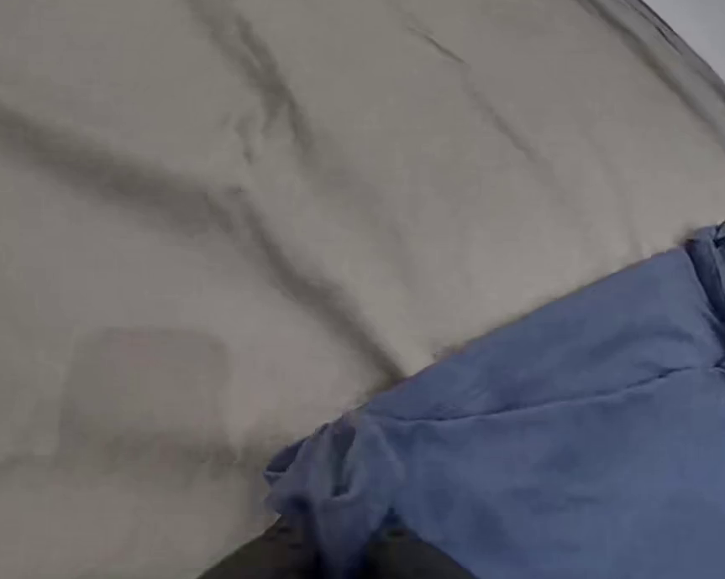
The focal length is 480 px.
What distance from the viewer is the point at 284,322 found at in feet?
0.57

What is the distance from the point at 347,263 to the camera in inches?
7.83

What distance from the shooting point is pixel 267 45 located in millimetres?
246

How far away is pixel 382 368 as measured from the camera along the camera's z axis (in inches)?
7.20

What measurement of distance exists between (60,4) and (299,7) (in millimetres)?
151

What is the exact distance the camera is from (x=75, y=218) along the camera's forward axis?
0.16 m

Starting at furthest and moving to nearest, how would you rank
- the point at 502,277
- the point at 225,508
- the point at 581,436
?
the point at 502,277, the point at 581,436, the point at 225,508

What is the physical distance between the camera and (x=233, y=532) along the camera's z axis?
13.5cm

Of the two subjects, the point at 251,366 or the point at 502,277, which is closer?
the point at 251,366

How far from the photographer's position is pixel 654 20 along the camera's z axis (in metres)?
0.85

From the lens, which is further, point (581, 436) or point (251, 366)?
point (581, 436)

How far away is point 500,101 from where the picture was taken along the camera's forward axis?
317 mm

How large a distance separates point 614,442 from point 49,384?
239 mm

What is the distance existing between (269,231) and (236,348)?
0.05 m

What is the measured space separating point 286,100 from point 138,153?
8.4cm

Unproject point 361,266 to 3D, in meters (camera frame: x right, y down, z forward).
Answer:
(0.000, -0.010, 0.201)

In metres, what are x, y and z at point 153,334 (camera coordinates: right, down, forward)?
(-0.071, 0.015, 0.152)

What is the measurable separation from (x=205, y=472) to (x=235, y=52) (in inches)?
8.29

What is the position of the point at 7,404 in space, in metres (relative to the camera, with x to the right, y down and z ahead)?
(-0.112, 0.036, 0.121)

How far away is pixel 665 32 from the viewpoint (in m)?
0.85

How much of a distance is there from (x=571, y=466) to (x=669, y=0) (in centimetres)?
127.7

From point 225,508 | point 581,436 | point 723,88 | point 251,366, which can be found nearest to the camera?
point 225,508
